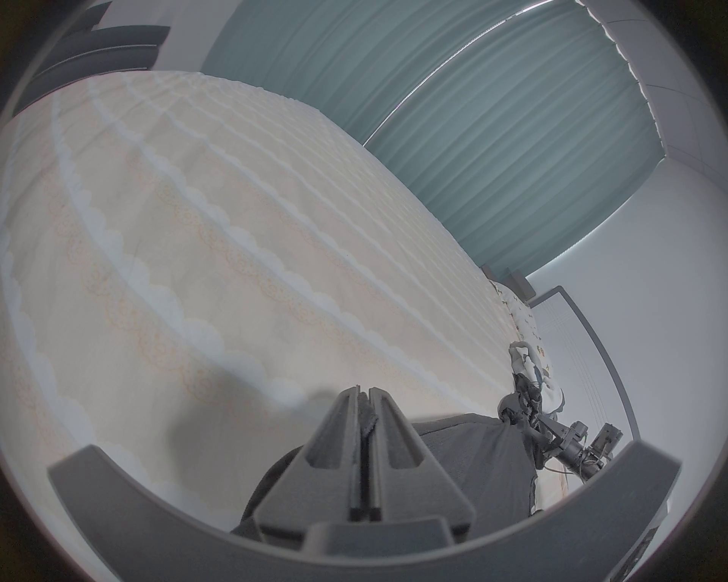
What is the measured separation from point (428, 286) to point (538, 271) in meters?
1.90

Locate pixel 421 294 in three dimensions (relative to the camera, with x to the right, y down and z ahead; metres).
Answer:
(0.092, 0.005, 0.304)

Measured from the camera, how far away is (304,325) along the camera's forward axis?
0.451ft

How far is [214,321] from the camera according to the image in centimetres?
9.6

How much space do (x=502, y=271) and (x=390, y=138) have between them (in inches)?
57.94

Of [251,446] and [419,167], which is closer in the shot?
[251,446]

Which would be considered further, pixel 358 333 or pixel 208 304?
pixel 358 333

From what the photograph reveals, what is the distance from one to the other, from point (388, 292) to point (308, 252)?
0.11m

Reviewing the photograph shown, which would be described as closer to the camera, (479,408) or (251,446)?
(251,446)

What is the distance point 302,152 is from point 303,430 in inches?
16.10

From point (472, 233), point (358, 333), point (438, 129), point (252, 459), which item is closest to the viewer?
point (252, 459)

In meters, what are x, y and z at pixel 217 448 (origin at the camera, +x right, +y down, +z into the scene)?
(-0.069, 0.074, 0.063)

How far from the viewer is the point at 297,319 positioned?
13.7 cm

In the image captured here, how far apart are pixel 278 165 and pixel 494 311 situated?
0.89 m

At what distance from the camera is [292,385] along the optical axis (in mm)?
108

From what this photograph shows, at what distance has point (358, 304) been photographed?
0.622 feet

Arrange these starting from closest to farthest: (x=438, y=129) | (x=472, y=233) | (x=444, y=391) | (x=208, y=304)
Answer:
(x=208, y=304) < (x=444, y=391) < (x=438, y=129) < (x=472, y=233)

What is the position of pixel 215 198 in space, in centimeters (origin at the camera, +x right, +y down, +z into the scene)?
(-12.6, -8.0, 13.5)

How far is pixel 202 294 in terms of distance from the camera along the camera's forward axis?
0.10 meters

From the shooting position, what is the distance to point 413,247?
0.41 metres

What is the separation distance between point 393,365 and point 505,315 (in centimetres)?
100.6

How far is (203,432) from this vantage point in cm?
6.3

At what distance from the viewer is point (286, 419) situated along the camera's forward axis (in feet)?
0.31
